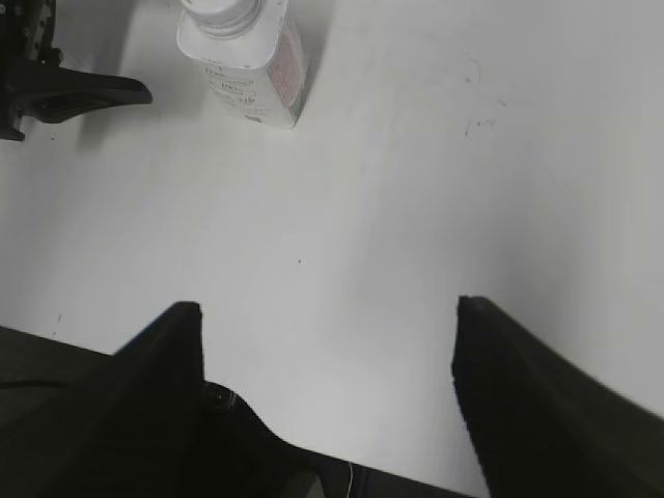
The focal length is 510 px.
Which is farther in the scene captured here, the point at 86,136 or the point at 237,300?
the point at 86,136

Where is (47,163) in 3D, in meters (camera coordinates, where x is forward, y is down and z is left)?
(0.385, -0.050, 0.215)

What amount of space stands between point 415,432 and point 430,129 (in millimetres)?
199

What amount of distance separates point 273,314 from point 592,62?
0.273 metres

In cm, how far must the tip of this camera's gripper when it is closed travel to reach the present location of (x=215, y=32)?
20.3

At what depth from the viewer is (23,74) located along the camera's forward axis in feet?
0.942

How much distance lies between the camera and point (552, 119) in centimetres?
34.1

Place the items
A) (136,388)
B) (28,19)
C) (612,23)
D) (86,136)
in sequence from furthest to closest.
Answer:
(86,136) > (612,23) > (28,19) > (136,388)

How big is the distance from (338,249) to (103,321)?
17.2cm

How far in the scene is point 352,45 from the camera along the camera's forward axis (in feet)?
1.214

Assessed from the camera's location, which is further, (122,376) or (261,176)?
(261,176)

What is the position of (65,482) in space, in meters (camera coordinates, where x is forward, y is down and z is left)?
(0.061, 0.030, 0.032)

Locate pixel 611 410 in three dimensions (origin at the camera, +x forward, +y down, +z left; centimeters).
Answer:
(7.4, 2.6, -4.0)

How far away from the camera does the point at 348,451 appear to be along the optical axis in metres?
0.323

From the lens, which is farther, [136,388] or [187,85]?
[187,85]

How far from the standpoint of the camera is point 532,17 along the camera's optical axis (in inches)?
13.99

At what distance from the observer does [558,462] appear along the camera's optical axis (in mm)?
72

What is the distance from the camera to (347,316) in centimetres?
33.7

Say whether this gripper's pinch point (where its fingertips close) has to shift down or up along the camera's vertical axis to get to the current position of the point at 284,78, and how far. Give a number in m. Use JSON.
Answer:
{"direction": "up", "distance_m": 0.118}

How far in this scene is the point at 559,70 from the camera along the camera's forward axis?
347mm

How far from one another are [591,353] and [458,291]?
87 mm

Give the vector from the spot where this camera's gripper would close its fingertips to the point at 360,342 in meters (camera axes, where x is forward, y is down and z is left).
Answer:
(0.212, 0.048, -0.018)

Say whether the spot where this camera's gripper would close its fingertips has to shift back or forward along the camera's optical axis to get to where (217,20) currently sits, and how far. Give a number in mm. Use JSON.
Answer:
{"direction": "forward", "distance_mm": 135}

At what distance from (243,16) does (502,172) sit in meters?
0.191

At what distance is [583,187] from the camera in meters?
0.331

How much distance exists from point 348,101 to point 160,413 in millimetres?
299

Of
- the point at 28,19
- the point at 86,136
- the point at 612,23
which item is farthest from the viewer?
the point at 86,136
